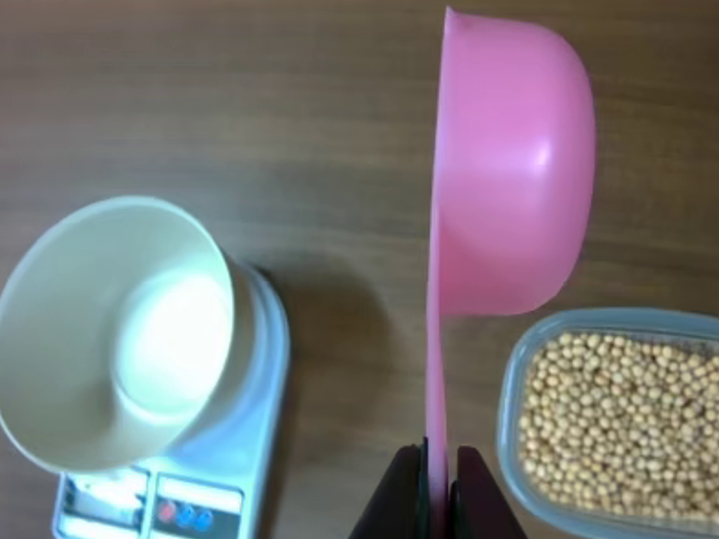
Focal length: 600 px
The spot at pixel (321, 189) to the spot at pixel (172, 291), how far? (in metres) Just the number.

0.133

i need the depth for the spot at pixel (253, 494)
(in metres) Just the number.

0.408

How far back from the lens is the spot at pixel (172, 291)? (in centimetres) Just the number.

44.0

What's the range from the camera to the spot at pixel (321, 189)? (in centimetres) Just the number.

47.8

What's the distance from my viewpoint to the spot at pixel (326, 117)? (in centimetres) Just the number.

49.4

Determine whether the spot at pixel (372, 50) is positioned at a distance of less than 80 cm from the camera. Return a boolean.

true

